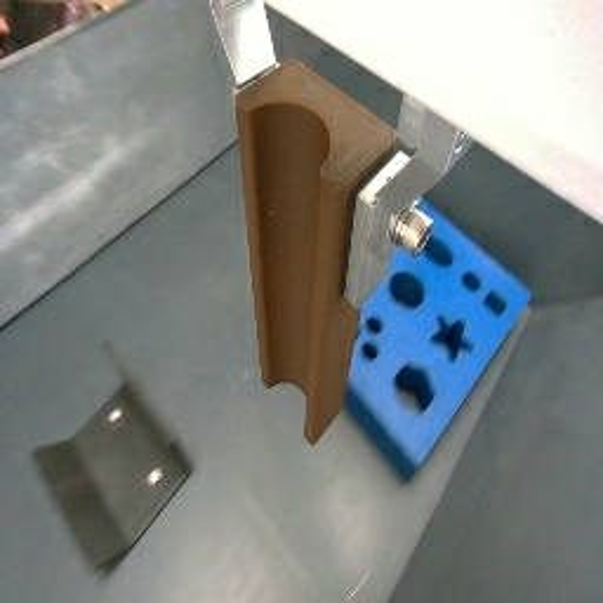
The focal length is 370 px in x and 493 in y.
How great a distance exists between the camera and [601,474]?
0.302 meters

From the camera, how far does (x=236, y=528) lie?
0.374m

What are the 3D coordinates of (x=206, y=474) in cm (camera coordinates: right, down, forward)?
(-9.6, 14.1, 39.8)

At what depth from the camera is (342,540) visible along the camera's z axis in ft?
1.211

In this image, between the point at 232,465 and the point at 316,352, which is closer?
the point at 316,352

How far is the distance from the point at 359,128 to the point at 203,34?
1.965ft

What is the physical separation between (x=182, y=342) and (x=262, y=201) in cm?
34.9

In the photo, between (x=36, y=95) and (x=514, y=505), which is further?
(x=36, y=95)

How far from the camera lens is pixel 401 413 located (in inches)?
14.76

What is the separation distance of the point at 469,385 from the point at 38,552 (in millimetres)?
459

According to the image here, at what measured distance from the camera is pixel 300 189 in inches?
5.78

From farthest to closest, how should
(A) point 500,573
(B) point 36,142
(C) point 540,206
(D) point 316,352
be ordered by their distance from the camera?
(B) point 36,142 → (C) point 540,206 → (A) point 500,573 → (D) point 316,352

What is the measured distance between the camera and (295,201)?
0.151 metres

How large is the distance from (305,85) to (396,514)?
352 millimetres

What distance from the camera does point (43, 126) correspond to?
49.7cm

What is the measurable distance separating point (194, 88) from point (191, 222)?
0.178 m

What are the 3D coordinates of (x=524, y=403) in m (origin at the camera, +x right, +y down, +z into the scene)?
(0.249, 0.083, 0.395)

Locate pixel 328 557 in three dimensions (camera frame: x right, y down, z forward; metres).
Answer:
(0.034, 0.191, 0.363)

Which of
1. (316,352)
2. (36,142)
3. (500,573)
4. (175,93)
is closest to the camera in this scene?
(316,352)

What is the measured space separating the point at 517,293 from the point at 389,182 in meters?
0.415

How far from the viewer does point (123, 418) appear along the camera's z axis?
41.7 cm

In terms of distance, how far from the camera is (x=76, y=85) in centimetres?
51.8

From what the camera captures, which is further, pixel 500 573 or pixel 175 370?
pixel 175 370
